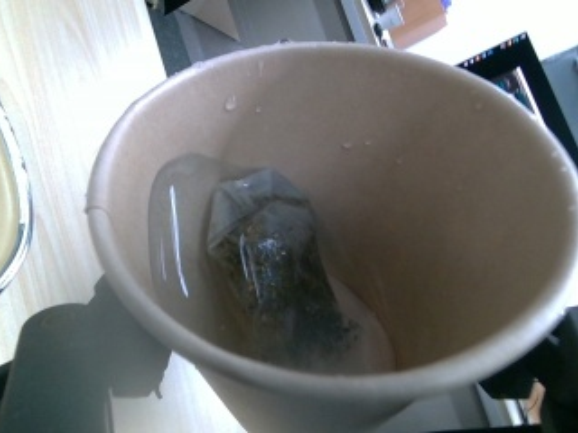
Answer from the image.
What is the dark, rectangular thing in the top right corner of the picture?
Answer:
It looks like part of a screen with a black frame.
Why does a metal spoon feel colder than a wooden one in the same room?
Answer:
Metal conducts heat away from your hand faster than wood does.
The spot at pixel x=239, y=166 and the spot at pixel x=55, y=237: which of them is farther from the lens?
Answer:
the spot at pixel x=55, y=237
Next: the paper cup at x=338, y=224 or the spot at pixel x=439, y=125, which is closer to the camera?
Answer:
the spot at pixel x=439, y=125
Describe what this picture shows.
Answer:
A close view looks down into a brown paper cup with a wet tea bag inside, held by a dark gripper over a pale wooden surface.
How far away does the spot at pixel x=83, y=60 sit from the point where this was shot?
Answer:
approx. 33.3 cm
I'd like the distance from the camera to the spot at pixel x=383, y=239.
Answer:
approx. 12.9 cm
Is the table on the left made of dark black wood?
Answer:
No, it's a light wood colour.
